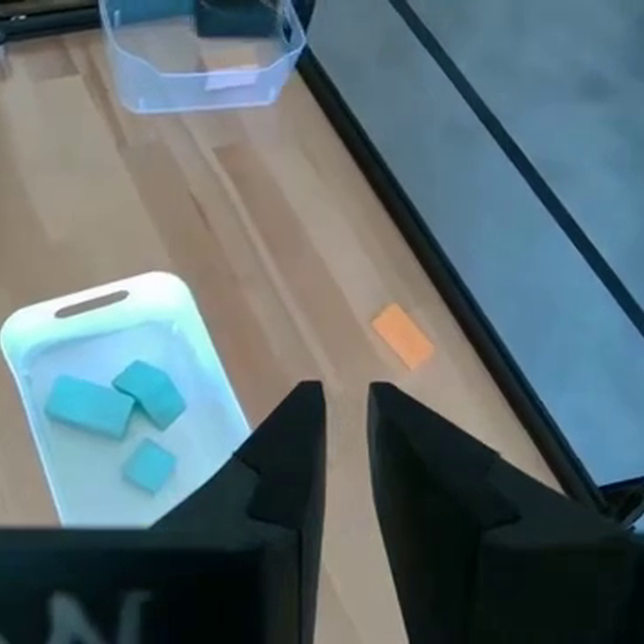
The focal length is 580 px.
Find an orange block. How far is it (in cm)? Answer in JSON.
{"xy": [396, 328], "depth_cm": 57.4}
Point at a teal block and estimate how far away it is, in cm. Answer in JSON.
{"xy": [149, 466], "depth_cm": 43.8}
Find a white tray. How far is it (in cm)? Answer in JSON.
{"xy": [145, 328], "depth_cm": 50.9}
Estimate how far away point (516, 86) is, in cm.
221.1
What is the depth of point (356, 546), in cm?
48.3
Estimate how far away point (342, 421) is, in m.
0.526
